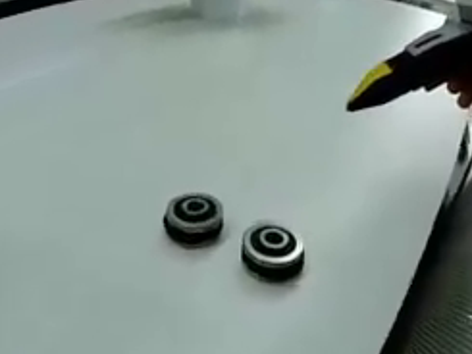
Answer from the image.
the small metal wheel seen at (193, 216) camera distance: 28 centimeters
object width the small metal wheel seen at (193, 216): 4 centimeters
